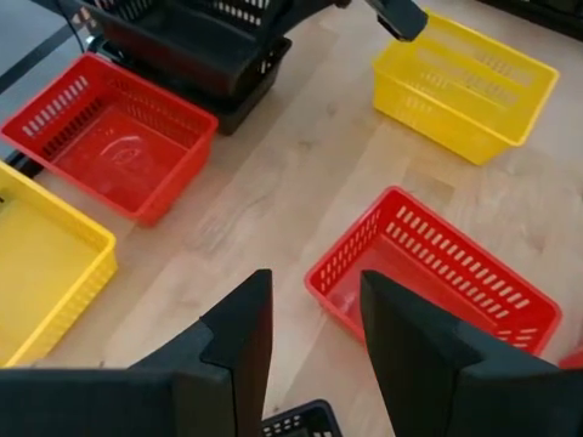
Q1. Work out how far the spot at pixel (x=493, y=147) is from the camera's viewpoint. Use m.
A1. It's 0.359 meters away.

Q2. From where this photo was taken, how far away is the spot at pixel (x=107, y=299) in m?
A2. About 0.315 meters.

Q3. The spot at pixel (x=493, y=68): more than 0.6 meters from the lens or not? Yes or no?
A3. No.

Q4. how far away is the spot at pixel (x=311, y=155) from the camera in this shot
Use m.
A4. Depth: 0.389 meters.

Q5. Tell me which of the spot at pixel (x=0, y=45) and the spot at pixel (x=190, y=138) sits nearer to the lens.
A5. The spot at pixel (x=190, y=138) is in front.

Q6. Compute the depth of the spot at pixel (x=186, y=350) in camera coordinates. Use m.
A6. Approximately 0.063 meters.

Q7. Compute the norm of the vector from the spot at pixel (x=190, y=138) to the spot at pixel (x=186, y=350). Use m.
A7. ~0.322 meters

